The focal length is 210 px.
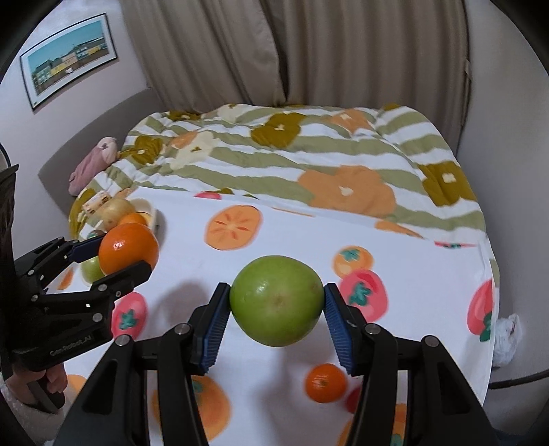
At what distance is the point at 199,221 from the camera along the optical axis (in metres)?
0.32

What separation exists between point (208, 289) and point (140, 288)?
0.12 m

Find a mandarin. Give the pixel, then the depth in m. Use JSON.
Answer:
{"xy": [326, 382], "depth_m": 0.132}

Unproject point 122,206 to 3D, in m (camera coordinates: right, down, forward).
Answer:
(-0.269, -0.050, 0.299)

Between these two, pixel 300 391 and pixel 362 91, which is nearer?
pixel 300 391

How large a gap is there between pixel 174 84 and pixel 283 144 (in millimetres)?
1156

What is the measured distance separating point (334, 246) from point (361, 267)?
0.04 meters

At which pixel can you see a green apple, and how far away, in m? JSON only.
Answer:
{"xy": [276, 301], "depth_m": 0.095}

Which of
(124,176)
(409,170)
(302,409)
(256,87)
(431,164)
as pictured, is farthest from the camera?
(256,87)

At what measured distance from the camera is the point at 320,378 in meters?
0.14

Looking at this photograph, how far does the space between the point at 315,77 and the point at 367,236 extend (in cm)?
108.0

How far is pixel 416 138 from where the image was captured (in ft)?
2.05

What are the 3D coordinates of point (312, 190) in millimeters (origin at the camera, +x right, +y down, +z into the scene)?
(104, -123, 566)

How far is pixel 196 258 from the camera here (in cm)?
27.0

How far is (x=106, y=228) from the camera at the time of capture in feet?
0.95

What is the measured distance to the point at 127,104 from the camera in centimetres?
99.5

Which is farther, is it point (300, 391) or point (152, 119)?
point (152, 119)

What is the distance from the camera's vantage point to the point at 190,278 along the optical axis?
250mm

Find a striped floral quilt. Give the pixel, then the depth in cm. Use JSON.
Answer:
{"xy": [308, 151], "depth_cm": 68.2}

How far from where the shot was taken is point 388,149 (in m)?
0.57
